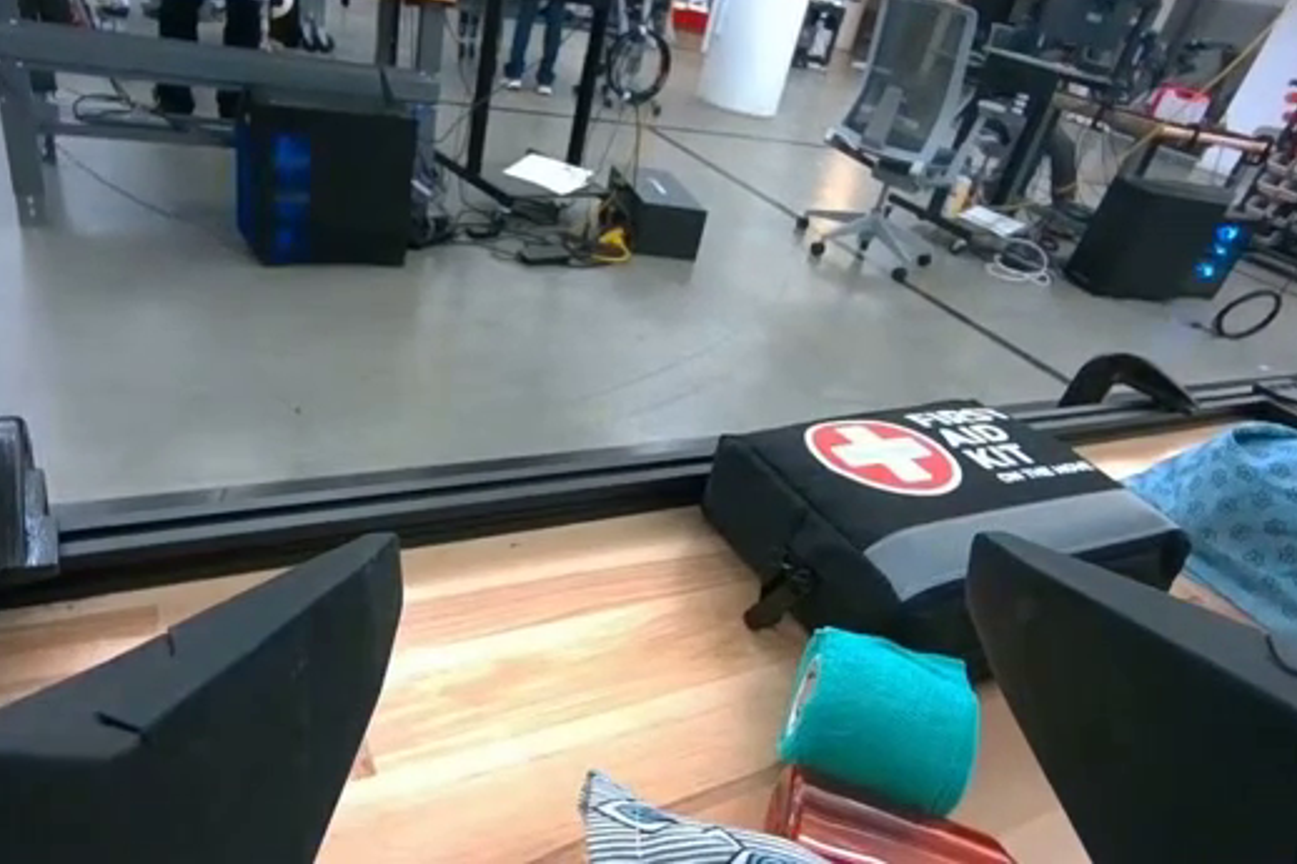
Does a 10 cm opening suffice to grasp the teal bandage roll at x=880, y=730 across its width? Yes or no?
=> yes
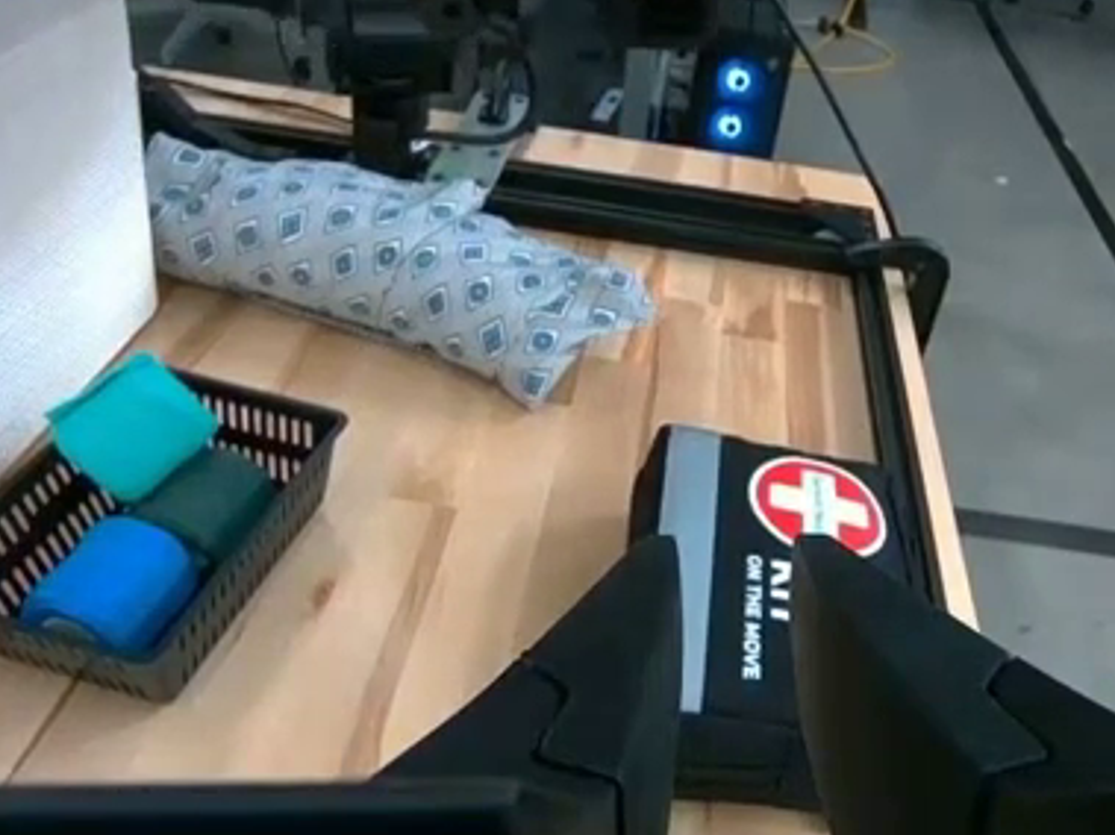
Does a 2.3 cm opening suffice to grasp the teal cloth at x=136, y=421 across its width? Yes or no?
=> no
